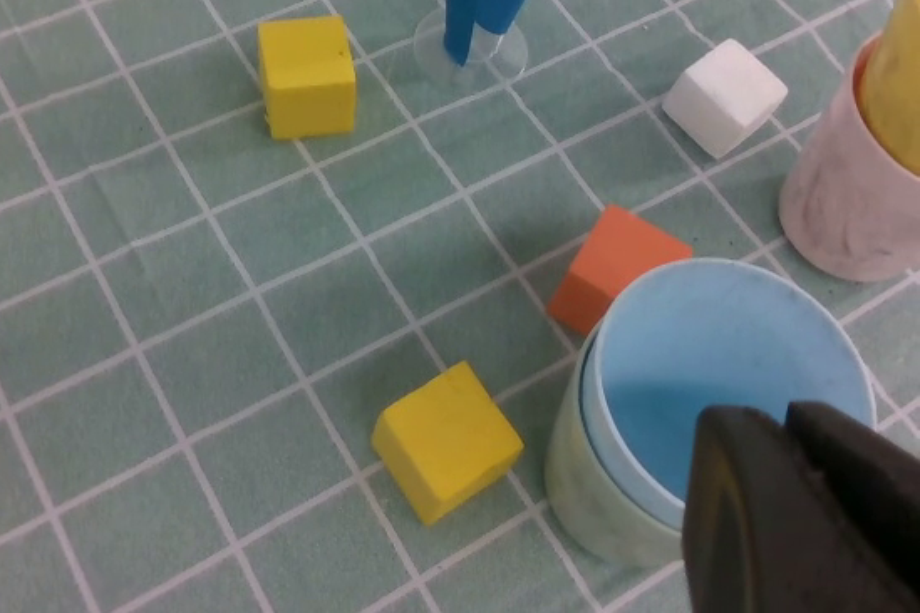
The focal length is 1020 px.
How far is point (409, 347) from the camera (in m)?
0.408
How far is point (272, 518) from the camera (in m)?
0.367
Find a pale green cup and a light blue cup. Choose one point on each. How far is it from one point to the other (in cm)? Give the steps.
Pale green cup: at (585, 479), depth ~ 31.7 cm
Light blue cup: at (719, 372), depth ~ 31.8 cm
Gap in the image plane ~ 5.3 cm
Depth gap = 31.8 - 31.7 = 0.1 cm
Total distance = sqrt(gap in the image plane**2 + depth gap**2) = sqrt(5.3**2 + 0.1**2) = 5.3 cm
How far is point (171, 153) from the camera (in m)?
0.449
